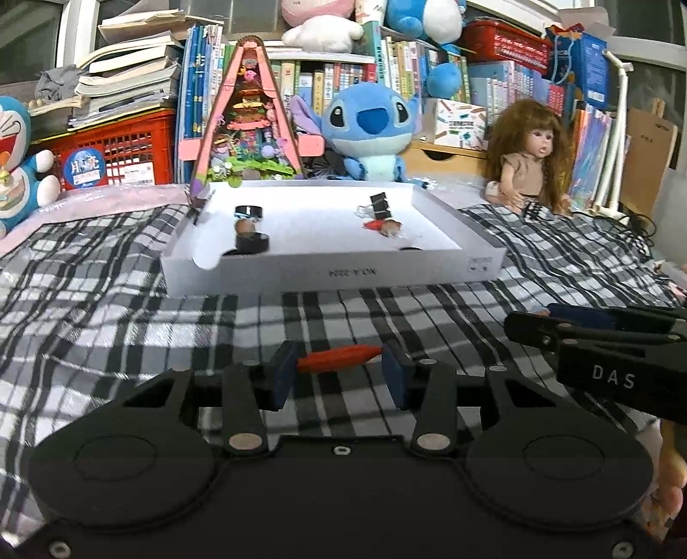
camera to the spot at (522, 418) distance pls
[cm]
6.1 centimetres
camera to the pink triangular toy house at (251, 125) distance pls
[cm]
41.8 centimetres
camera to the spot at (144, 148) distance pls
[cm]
45.4 centimetres
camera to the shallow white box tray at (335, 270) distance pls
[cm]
24.3 centimetres
